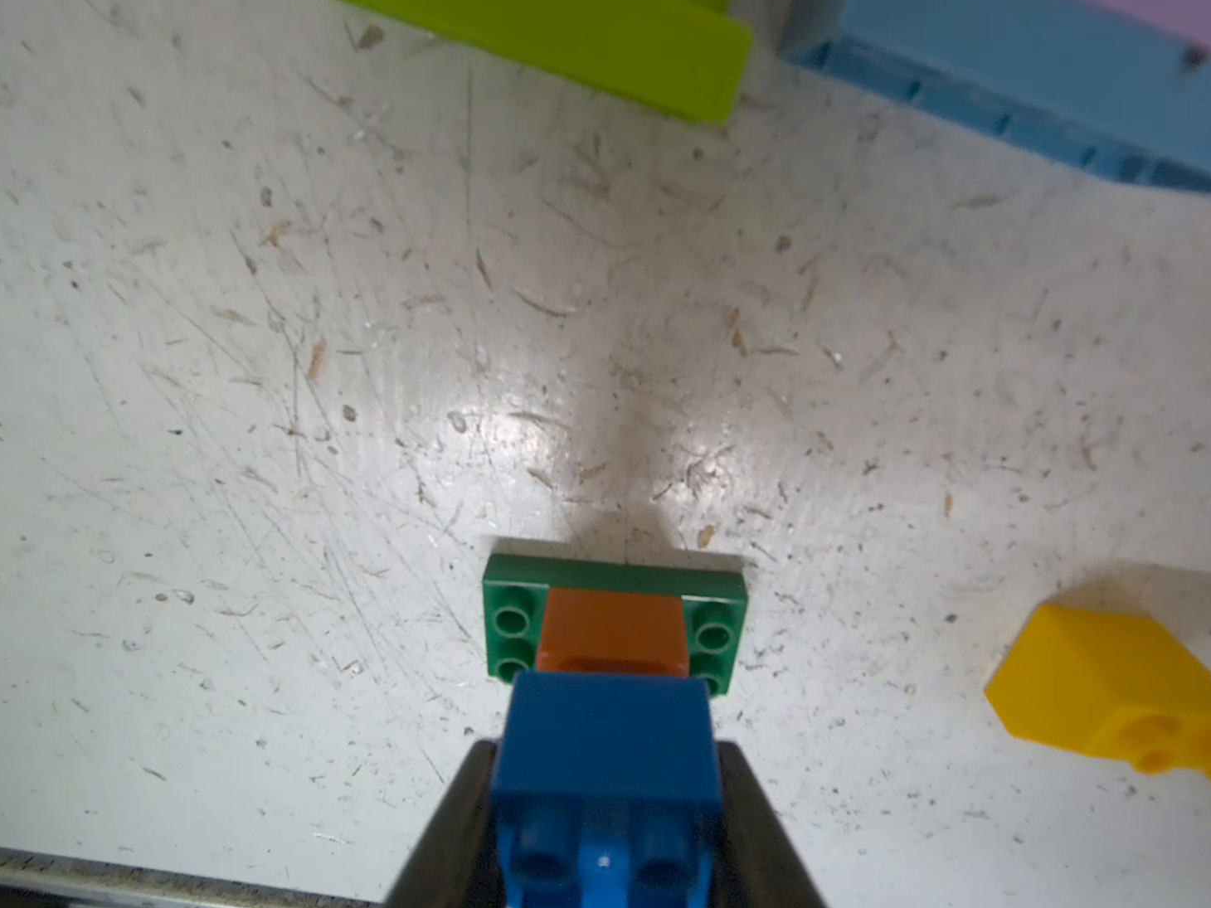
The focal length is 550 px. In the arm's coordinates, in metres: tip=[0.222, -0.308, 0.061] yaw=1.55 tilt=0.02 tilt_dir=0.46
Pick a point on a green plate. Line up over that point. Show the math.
Green plate: at (509, 623)
Spot straight below the gripper: (605, 771)
Offset right in the image ≈ -0.023 m
Offset up in the image ≈ -0.008 m (as if seen from straight overhead; perspective puts the point's pixel above the landing spot)
Image right, in the arm's axes = (cos(yaw), sin(yaw)) = (cos(1.55), sin(1.55)) = (0.021, 1.000)
Image up, in the arm's axes = (-sin(yaw), cos(yaw)) = (-1.000, 0.021)
Move = offset right × image right + offset up × image up = -0.023 × (0.021, 1.000) + (-0.008) × (-1.000, 0.021) = (0.008, -0.023) m
New position = tip + move = (0.222, -0.308) + (0.008, -0.023) = (0.230, -0.331) m
Distance to move = √(0.008² + (-0.023)²) = 0.024 m
Lined up already (within 0.02 m)? 0.024 ≥ 0.02, so no
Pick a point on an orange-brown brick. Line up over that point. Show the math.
Orange-brown brick: at (614, 642)
Spot straight below the gripper: (605, 771)
Offset right in the image ≈ 0.002 m
Offset up in the image ≈ 0.003 m
Image right, in the arm's axes = (cos(yaw), sin(yaw)) = (cos(1.55), sin(1.55)) = (0.021, 1.000)
Image up, in the arm's axes = (-sin(yaw), cos(yaw)) = (-1.000, 0.021)
Move = offset right × image right + offset up × image up = 0.002 × (0.021, 1.000) + 0.003 × (-1.000, 0.021) = (-0.003, 0.002) m
New position = tip + move = (0.222, -0.308) + (-0.003, 0.002) = (0.219, -0.306) m
Distance to move = √((-0.003)² + 0.002²) = 0.004 m
Lined up already (within 0.02 m)? 0.004 < 0.02, so yes
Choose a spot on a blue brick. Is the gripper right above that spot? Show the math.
Blue brick: at (608, 735)
Spot straight below the gripper: (605, 771)
Offset right in the image ≈ 0.001 m
Offset up in the image ≈ 0.018 m
Image right, in the arm's axes = (cos(yaw), sin(yaw)) = (cos(1.55), sin(1.55)) = (0.021, 1.000)
Image up, in the arm's axes = (-sin(yaw), cos(yaw)) = (-1.000, 0.021)
Move = offset right × image right + offset up × image up = 0.001 × (0.021, 1.000) + 0.018 × (-1.000, 0.021) = (-0.018, 0.001) m
New position = tip + move = (0.222, -0.308) + (-0.018, 0.001) = (0.204, -0.307) m
Distance to move = √((-0.018)² + 0.001²) = 0.018 m
Lined up (within 0.02 m)? 0.018 < 0.02, so yes
